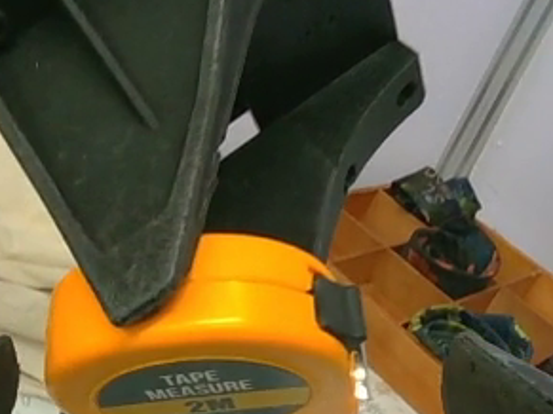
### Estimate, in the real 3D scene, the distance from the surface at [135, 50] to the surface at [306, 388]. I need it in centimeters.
7.2 centimeters.

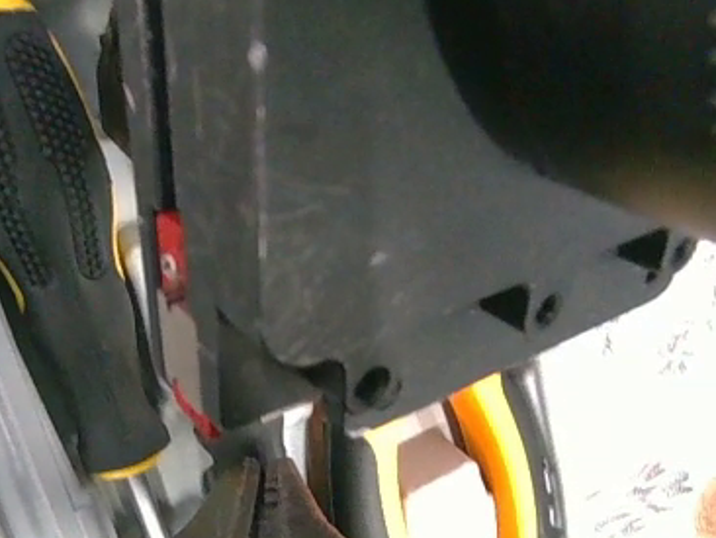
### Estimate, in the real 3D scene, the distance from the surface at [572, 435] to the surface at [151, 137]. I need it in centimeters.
17.2 centimeters.

